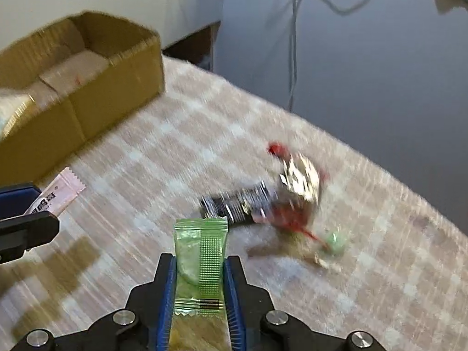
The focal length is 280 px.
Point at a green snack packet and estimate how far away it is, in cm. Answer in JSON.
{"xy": [200, 240], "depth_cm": 13.1}
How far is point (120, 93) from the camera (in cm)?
22.8
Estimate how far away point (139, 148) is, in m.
0.23
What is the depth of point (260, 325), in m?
0.08
